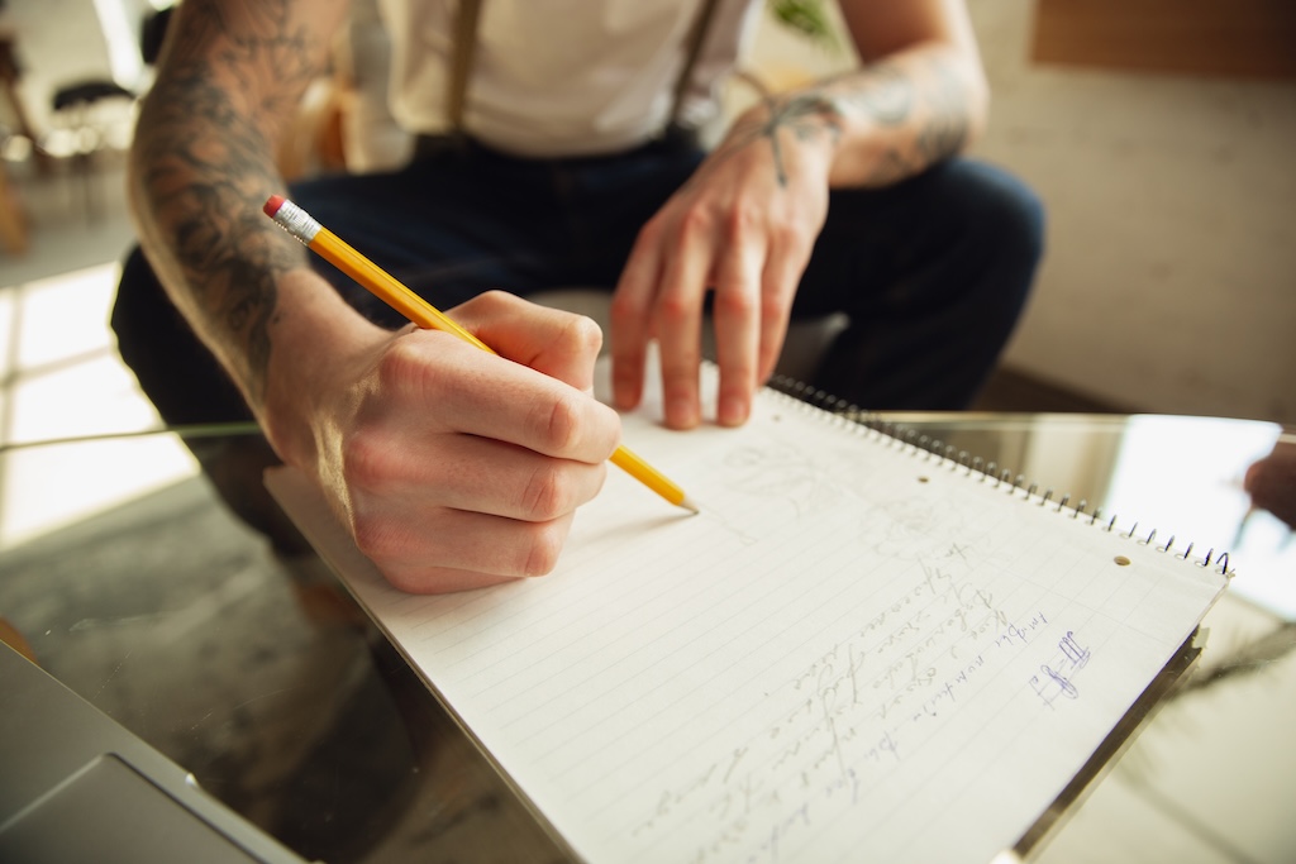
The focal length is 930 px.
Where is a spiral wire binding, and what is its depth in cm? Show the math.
Position in the image: (978, 468)
Edge pixels: (772, 378), (1232, 573)
Span in pixels = √((1232 − 772)² + (573 − 378)²) = 500 px
True span ≈ 20.3 cm
Distance from the camera = focal length × true span / span in pixels = 930 × 20.3 / 500 = 37.8 cm
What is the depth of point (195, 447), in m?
0.438
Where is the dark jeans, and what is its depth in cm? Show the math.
Position in the image: (586, 227)
Edge pixels: (125, 266), (1033, 266)
Span in pixels = 1033 − 125 = 908 px
True span ≈ 57.0 cm
Distance from the camera = focal length × true span / span in pixels = 930 × 57.0 / 908 = 58.4 cm
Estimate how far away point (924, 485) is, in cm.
34.0
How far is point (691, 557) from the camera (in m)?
0.305
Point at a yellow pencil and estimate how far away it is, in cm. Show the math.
Position in the image: (428, 316)
Edge pixels: (268, 200), (696, 510)
Span in pixels = √((696 − 268)² + (510 − 200)²) = 528 px
True span ≈ 16.0 cm
Distance from the camera = focal length × true span / span in pixels = 930 × 16.0 / 528 = 28.2 cm
